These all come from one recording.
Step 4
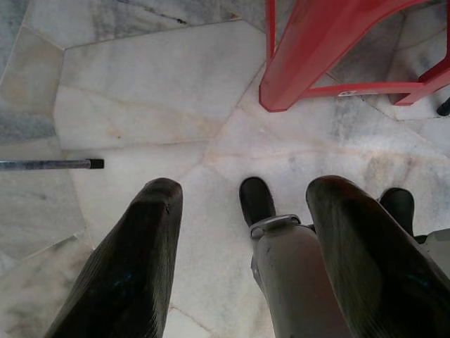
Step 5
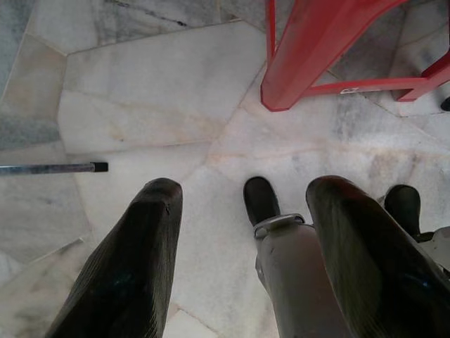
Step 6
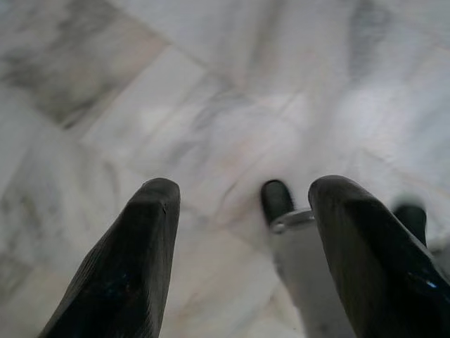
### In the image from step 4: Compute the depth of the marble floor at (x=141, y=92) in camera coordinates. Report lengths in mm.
669 millimetres

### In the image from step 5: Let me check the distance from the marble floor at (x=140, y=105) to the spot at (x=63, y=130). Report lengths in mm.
203 millimetres

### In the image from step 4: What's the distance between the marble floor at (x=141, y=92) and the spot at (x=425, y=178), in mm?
678 millimetres

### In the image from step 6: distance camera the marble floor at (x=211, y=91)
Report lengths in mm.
662 millimetres

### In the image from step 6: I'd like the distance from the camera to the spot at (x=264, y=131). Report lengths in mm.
654 millimetres

